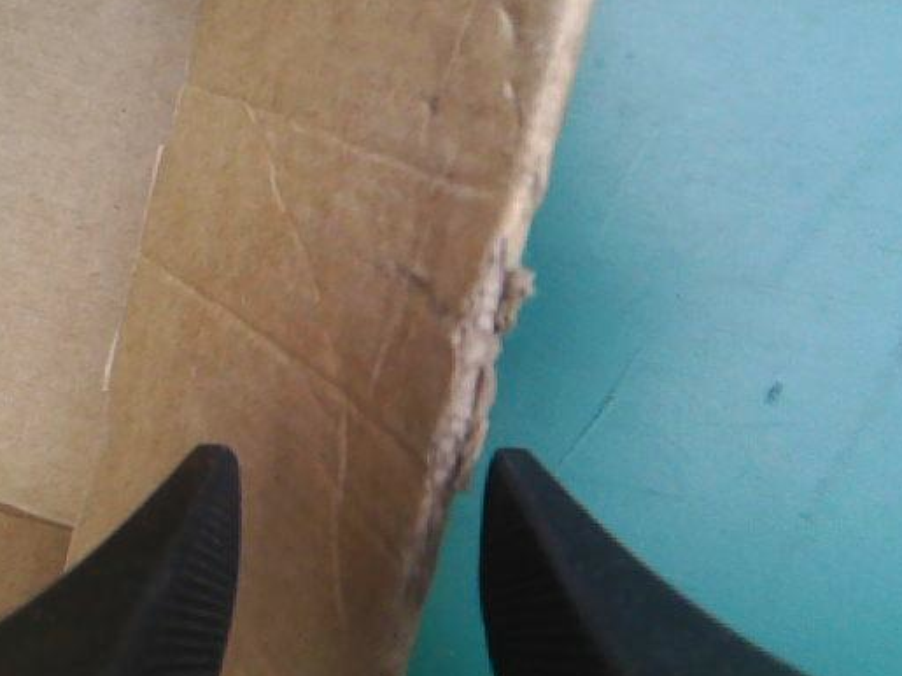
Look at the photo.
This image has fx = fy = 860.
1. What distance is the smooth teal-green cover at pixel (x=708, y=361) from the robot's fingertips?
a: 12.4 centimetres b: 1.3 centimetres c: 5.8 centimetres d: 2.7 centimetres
a
